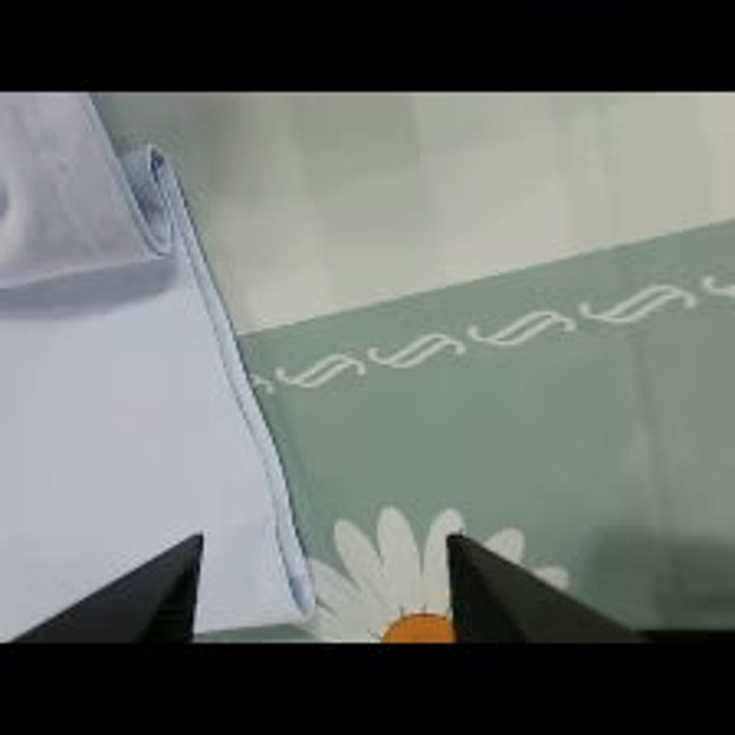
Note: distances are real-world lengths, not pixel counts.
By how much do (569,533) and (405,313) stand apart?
3.69 inches

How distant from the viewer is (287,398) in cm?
27.8

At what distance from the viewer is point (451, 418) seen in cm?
26.1

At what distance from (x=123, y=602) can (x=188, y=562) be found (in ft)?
0.092

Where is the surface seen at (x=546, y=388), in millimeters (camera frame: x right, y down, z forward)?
(75, -7, 249)

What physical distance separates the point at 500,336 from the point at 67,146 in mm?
164

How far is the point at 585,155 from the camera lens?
0.758 feet

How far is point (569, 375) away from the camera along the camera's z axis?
24.6cm

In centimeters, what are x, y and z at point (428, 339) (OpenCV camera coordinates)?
(3.8, -2.4, 25.7)

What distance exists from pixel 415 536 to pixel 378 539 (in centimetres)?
1.4

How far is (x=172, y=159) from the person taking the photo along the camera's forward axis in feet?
0.886

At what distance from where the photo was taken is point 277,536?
29.0cm

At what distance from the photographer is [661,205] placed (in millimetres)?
228

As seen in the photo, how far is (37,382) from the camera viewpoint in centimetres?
30.8

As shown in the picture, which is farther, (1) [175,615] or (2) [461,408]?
(2) [461,408]

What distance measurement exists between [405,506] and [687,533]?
9.3cm

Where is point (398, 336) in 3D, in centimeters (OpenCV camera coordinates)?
(2.8, -2.5, 26.0)

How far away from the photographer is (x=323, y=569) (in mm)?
288

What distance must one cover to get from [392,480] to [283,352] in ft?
0.200

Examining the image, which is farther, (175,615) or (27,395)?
(27,395)
